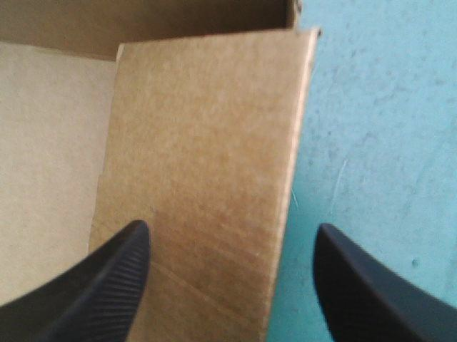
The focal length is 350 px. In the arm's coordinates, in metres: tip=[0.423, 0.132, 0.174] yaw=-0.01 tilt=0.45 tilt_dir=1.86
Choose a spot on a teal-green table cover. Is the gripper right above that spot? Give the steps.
Teal-green table cover: pixel (371, 128)
Spot straight below the gripper: (231, 246)
Gap right in the picture: about 0.070 m
Gap up in the picture: about 0.054 m
Picture right, in the arm's axes = (cos(yaw), sin(yaw)) = (cos(-0.01), sin(-0.01)) = (1.000, -0.010)
Picture up, in the arm's axes = (-sin(yaw), cos(yaw)) = (0.010, 1.000)
Move = gap right * picture right + gap up * picture up = 0.070 * (1.000, -0.010) + 0.054 * (0.010, 1.000) = (0.071, 0.053) m
New position = tip + move = (0.423, 0.132) + (0.071, 0.053) = (0.494, 0.185) m
Length of the move = sqrt(0.071^2 + 0.053^2) = 0.089 m
Lined up (within 0.02 m)? 0.089 >= 0.02, so no
